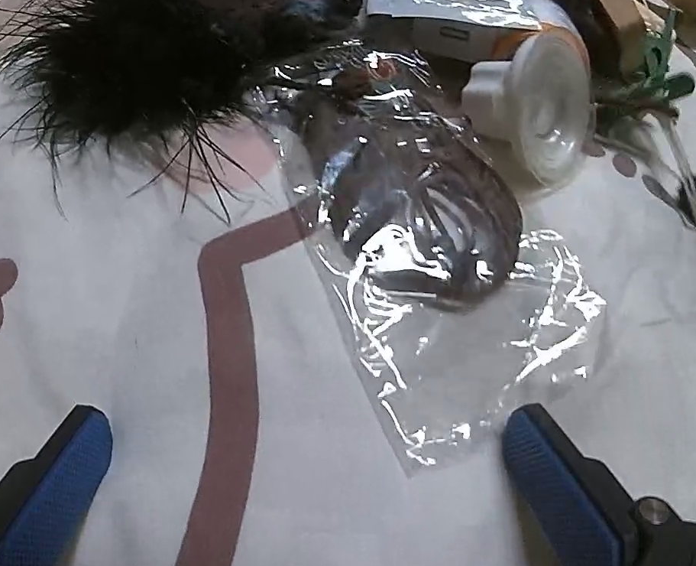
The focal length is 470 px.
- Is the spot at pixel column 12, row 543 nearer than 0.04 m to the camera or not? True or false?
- False.
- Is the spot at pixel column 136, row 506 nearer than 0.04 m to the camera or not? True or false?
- False.
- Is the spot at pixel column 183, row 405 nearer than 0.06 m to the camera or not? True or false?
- False.
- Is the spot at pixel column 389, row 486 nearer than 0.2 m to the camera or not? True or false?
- True.
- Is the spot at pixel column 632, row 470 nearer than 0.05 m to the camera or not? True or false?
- False.
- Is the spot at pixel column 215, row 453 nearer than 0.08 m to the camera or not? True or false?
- False.
